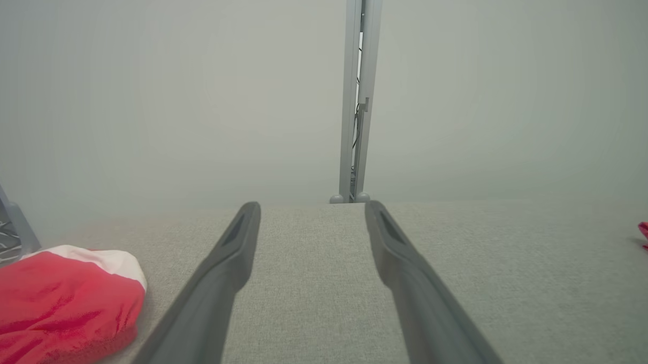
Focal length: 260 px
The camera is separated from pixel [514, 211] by 42.7 centimeters.
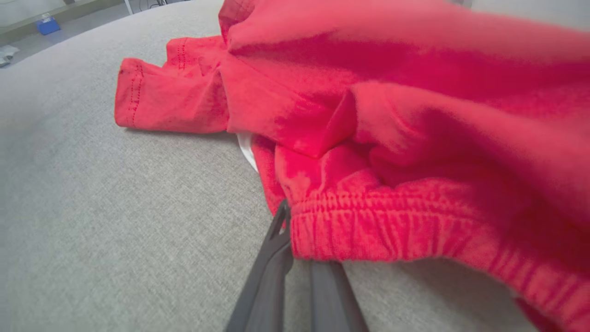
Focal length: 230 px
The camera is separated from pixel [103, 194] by 12.4 centimeters.
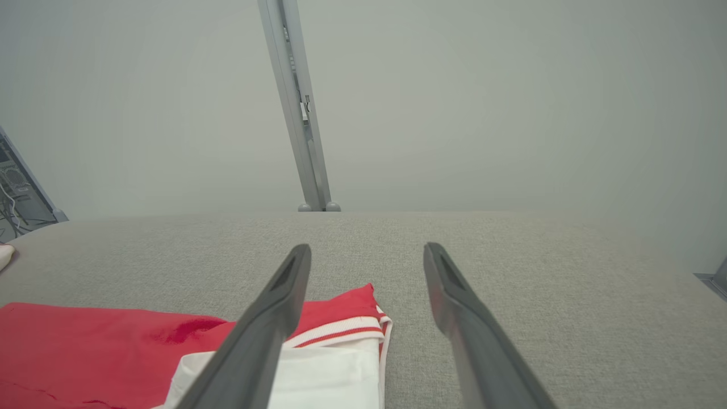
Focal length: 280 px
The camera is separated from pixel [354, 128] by 62.8 centimeters.
